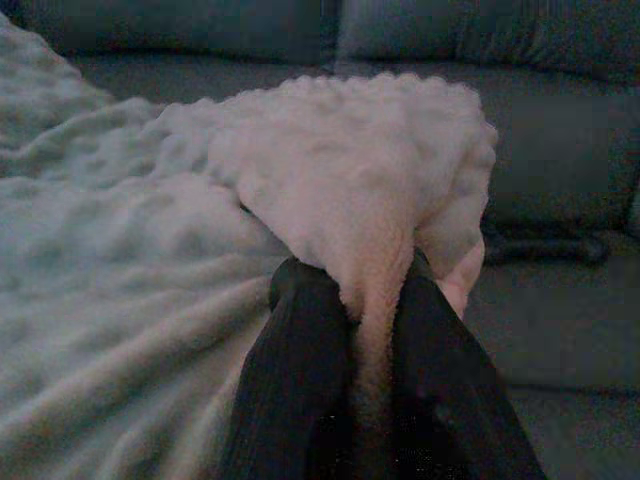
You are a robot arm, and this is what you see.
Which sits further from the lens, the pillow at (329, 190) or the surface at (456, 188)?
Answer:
the surface at (456, 188)
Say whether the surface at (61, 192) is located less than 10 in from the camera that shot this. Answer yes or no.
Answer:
yes
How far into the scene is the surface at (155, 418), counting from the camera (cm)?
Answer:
7.7 cm
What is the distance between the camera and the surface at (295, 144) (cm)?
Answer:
11.6 cm
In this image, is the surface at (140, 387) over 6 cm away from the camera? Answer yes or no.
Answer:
yes
